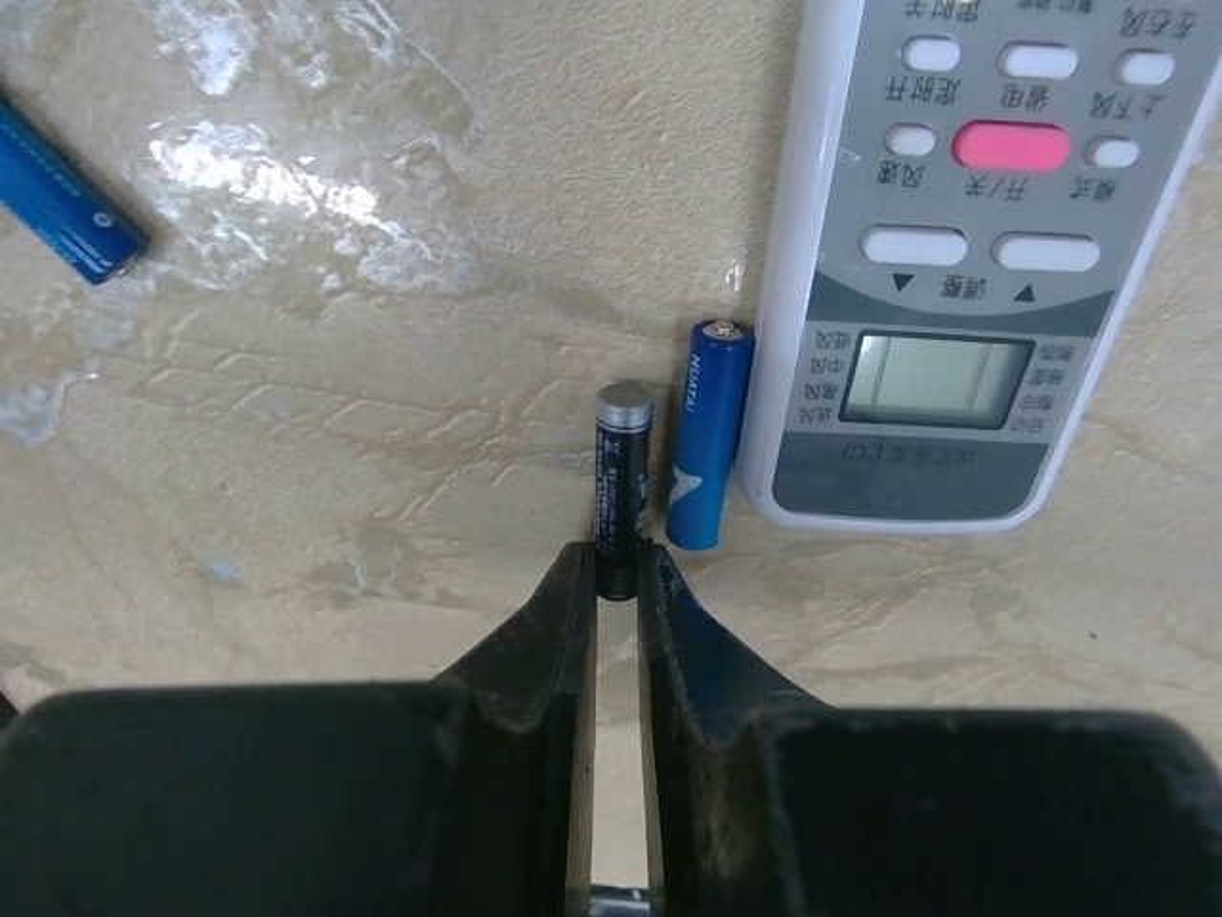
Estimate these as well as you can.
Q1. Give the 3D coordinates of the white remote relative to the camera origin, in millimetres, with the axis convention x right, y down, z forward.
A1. (47, -40, 96)

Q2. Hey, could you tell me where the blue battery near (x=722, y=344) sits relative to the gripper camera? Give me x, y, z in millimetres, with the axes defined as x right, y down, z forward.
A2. (15, -20, 121)

